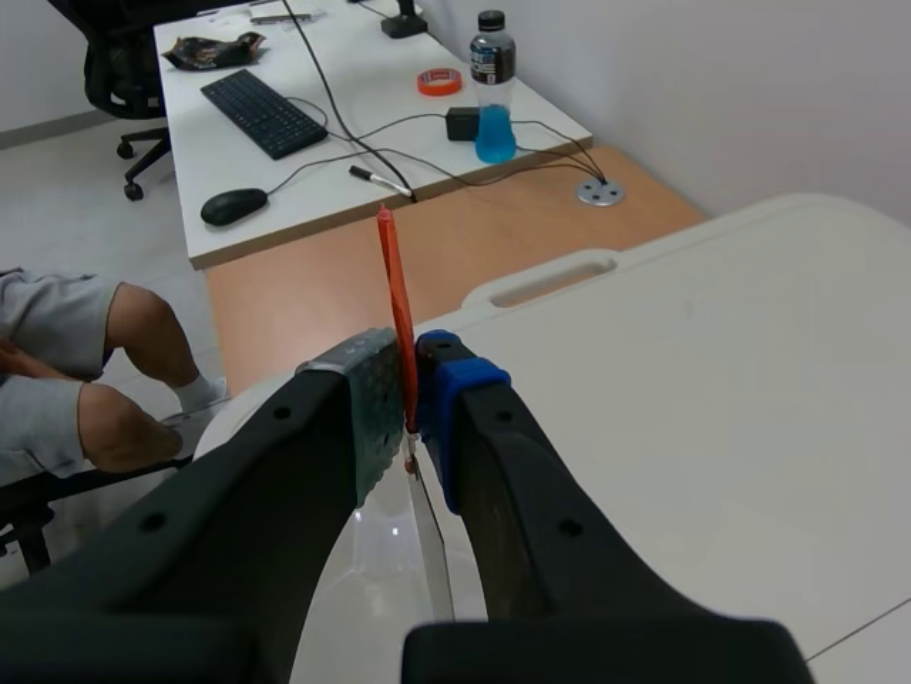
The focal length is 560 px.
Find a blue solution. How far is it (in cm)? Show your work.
Pixel: (494, 146)
Opposite edges: (496, 106), (496, 163)
Size in the image = 163 − 106 = 57 px
Actual size ≈ 8.8 cm
Depth = focal length × actual size ÷ size in the image = 560 × 8.8 ÷ 57 = 86.5 cm
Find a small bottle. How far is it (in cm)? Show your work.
Pixel: (491, 46)
Opposite edges: (476, 86), (513, 86)
Size in the image = 513 − 476 = 37 px
Actual size ≈ 5.7 cm
Depth = focal length × actual size ÷ size in the image = 560 × 5.7 ÷ 37 = 86.3 cm
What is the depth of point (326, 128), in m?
1.019
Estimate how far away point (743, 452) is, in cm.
31.2
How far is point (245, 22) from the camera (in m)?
1.476
